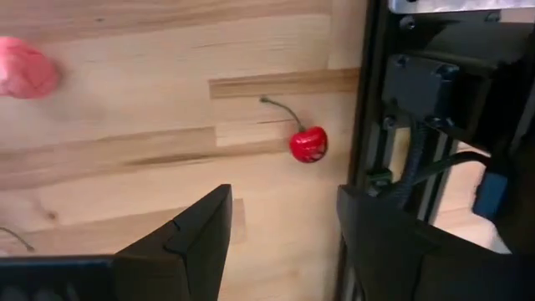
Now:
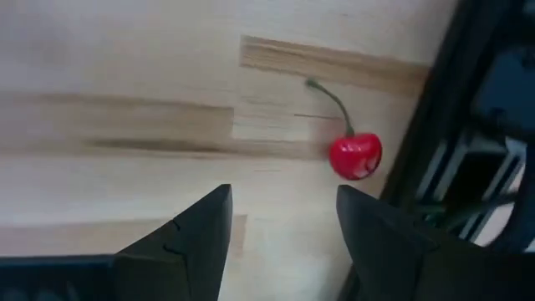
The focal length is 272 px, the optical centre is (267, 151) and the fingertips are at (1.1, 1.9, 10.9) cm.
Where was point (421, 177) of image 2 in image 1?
[366, 153]
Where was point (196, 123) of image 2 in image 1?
[191, 141]
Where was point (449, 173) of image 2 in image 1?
[388, 146]
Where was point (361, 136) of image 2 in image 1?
[310, 130]
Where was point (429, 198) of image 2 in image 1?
[378, 169]
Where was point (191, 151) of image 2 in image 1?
[192, 159]
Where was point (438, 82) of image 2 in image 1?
[364, 79]
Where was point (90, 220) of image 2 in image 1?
[135, 213]
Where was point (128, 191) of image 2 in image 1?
[155, 191]
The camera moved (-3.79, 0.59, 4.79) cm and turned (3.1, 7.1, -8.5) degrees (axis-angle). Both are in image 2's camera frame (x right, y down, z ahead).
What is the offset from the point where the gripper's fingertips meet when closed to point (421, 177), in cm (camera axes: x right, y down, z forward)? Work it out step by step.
In image 1: (366, 153)
Lens distortion: small
Corrected for the turn = (366, 153) rotated by (-3.1, -7.1, 8.5) degrees = (327, 179)
Disparity in x = 327 - 421 = -94 px
Pixels from centre = 327 - 267 = 60 px
Depth = (focal length × move right - pixels from centre × move ahead) / disparity = (272 × (-3.79) - 60 × 4.79) / (-94) = (-1030.88 - 287.4) / (-94) = -1318.28 / (-94) = 14.0 cm
Right of the camera = (x - centre x) × depth / focal length = (421 - 267) × 14.0 / 272 = 7.9 cm
Down from the camera = (y - centre y) × depth / focal length = (177 - 151) × 14.0 / 272 = 1.3 cm
From the fingertips = (right, down, depth) - fingertips = (7.9, 1.3, 14.0) - (1.1, 1.9, 10.9) = (6.8, -0.6, 3.1) cm
If I closed now, would that point be between the fingertips? no
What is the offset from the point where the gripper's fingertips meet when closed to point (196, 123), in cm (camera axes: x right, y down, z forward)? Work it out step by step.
In image 1: (191, 141)
Lens distortion: small
Corrected for the turn = (191, 141) rotated by (-3.1, -7.1, 8.5) degrees = (155, 141)
Disparity in x = 155 - 196 = -41 px
Pixels from centre = 155 - 267 = -112 px
Depth = (focal length × move right - pixels from centre × move ahead) / disparity = (272 × (-3.79) - (-112) × 4.79) / (-41) = (-1030.88 - (-536.48)) / (-41) = -494.4 / (-41) = 12.1 cm
Right of the camera = (x - centre x) × depth / focal length = (196 - 267) × 12.1 / 272 = -3.2 cm
Down from the camera = (y - centre y) × depth / focal length = (123 - 151) × 12.1 / 272 = -1.2 cm
From the fingertips = (right, down, depth) - fingertips = (-3.2, -1.2, 12.1) - (1.1, 1.9, 10.9) = (-4.3, -3.1, 1.2) cm
If I closed now, would that point be between the fingertips? no
